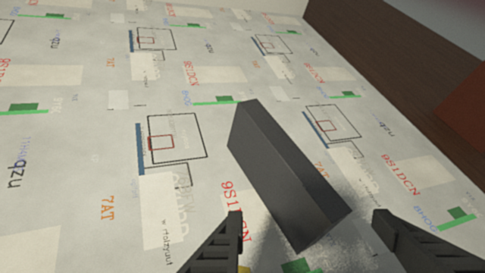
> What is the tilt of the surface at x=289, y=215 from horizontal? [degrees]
About 90 deg.
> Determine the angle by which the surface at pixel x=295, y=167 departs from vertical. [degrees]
About 89 deg.
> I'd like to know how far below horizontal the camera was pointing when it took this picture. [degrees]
About 45 deg.
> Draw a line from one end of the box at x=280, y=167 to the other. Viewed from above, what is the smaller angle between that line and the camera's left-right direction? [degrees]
About 59 deg.
